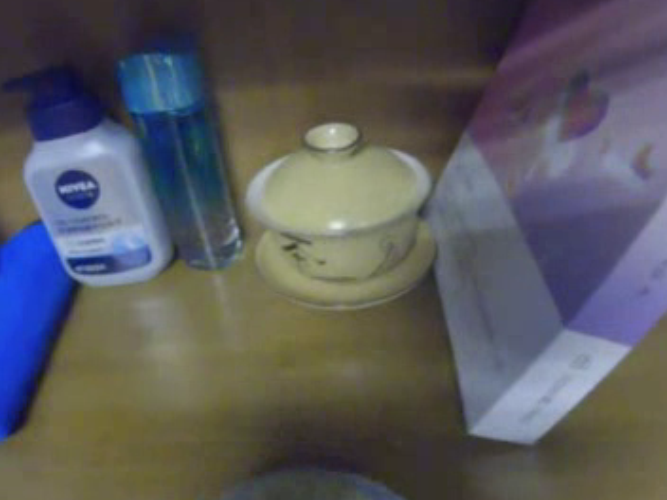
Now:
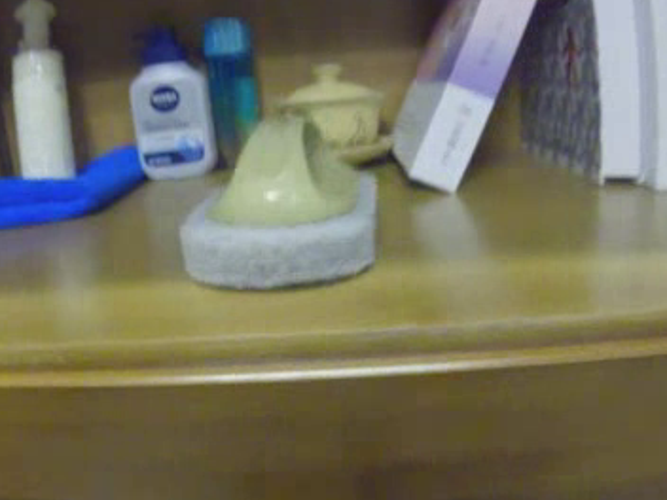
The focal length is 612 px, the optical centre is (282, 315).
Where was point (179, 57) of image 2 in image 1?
[89, 120]
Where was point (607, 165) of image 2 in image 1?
out of view
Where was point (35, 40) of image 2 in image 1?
out of view
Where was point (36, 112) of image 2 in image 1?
out of view
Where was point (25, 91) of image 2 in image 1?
out of view
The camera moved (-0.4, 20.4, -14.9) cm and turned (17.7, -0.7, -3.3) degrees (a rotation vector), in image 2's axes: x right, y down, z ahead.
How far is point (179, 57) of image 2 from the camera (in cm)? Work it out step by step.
Match in image 1: (89, 120)
Lens distortion: too large to triangulate
Depth ≈ 43.1 cm
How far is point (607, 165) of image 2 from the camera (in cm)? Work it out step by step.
Match in image 1: out of view, so can't triangulate
Depth ≈ 32.4 cm
